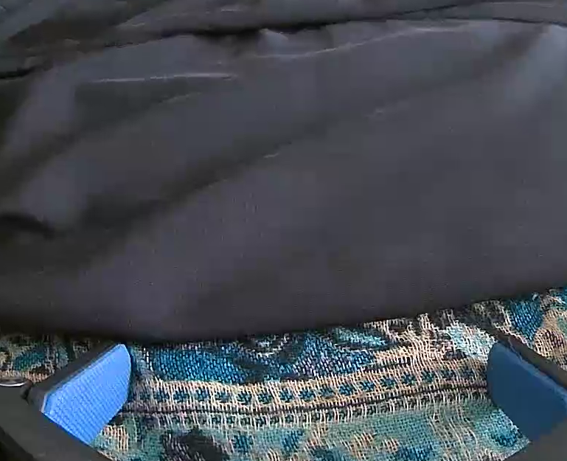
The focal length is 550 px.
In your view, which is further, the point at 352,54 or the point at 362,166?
the point at 352,54

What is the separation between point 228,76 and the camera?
0.23 metres

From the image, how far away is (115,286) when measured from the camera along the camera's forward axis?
6.61 inches

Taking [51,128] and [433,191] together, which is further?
[51,128]

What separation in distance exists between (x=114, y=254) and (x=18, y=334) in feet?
0.15

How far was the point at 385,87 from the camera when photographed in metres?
0.22

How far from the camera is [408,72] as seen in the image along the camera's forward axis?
0.23 meters

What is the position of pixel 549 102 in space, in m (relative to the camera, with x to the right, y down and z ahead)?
(0.116, -0.056, 0.216)

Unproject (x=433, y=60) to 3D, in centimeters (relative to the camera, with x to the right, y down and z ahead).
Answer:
(6.8, -7.8, 23.8)

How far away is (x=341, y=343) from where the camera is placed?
0.17m

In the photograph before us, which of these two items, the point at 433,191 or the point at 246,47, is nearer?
the point at 433,191

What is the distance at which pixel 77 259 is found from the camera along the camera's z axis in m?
0.17

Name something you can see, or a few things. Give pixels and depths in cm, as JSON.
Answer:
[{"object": "teal paisley cover", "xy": [315, 400], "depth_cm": 15.6}]

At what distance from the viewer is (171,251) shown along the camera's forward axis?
0.17 meters

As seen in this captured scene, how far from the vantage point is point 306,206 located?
0.18 metres

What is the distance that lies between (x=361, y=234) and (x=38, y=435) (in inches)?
4.90

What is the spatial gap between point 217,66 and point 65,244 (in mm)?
111

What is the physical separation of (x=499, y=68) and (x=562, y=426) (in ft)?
0.66
